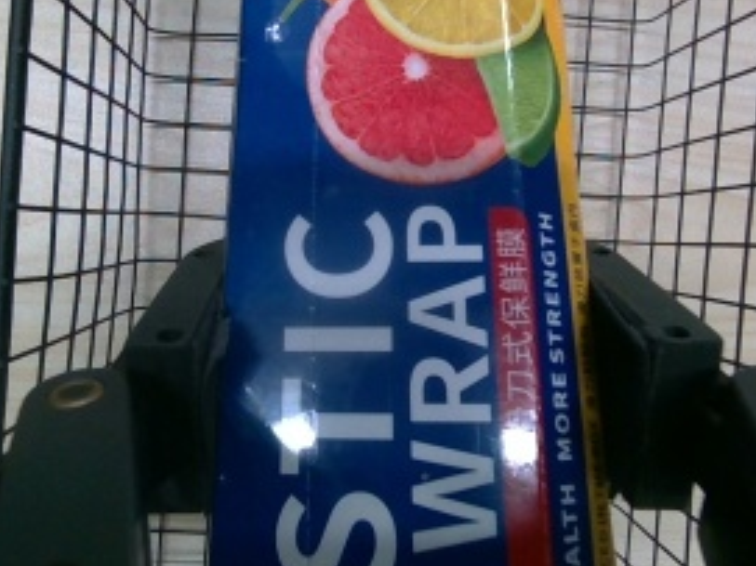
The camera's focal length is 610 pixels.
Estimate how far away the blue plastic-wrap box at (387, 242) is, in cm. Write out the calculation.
Actual size ~ 4.1 cm
Opposite edges: (227, 242), (581, 242)
Apparent size = 581 - 227 = 354 px
Distance from the camera = focal length * actual size / apparent size = 610 * 4.1 / 354 = 7.1 cm
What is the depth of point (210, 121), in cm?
16.9
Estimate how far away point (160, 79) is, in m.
0.17
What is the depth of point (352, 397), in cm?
6.5
